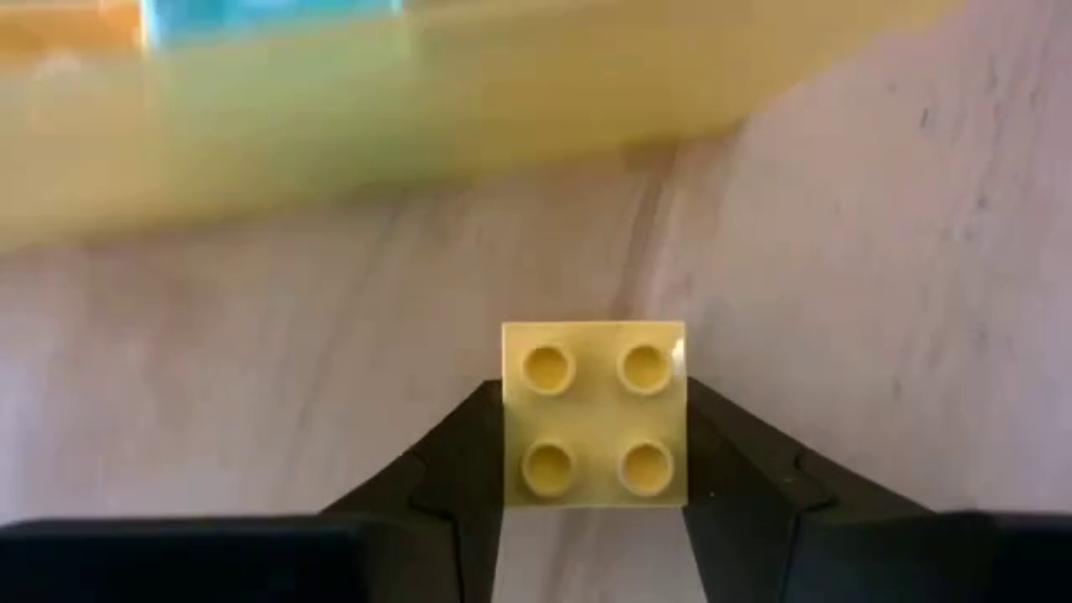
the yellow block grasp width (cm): 3
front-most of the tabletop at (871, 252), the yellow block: yellow block
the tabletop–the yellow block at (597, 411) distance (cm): 7
